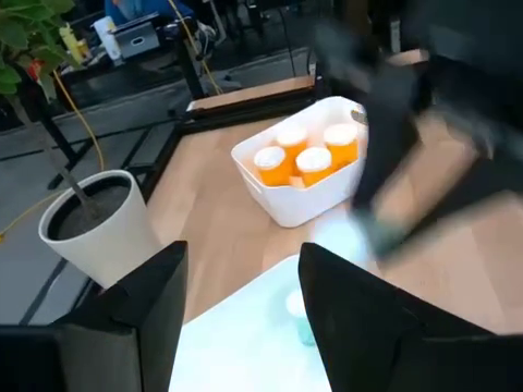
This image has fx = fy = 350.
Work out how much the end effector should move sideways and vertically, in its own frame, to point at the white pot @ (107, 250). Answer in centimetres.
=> 13.8 centimetres to the left; 14.6 centimetres down
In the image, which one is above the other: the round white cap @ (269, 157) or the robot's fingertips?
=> the round white cap @ (269, 157)
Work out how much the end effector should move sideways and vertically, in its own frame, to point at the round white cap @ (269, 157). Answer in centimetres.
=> 6.9 centimetres to the right; 6.1 centimetres down
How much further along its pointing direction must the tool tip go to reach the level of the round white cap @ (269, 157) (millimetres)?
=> 402 millimetres
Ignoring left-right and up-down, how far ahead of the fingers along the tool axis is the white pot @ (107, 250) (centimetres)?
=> 27.8 centimetres
